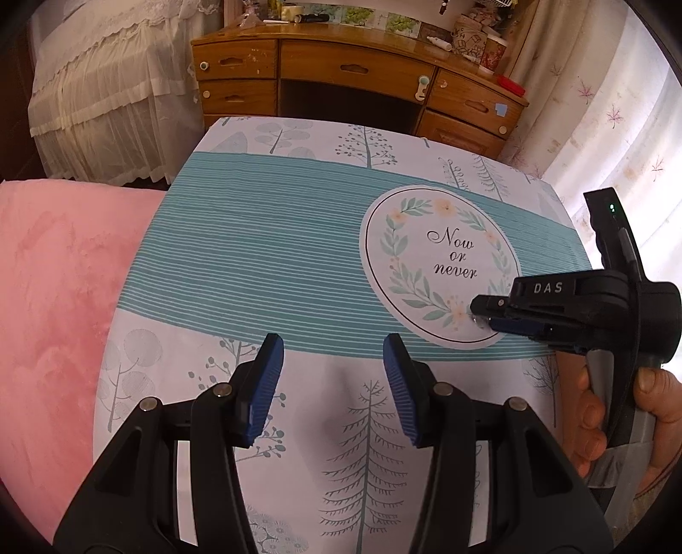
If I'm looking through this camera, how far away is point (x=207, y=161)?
0.299 m
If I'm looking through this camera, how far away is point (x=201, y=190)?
0.271 m
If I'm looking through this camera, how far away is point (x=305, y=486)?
0.142 m
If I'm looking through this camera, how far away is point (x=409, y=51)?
0.591 m
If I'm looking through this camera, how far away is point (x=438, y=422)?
0.065 m
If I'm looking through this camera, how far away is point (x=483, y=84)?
0.586 m
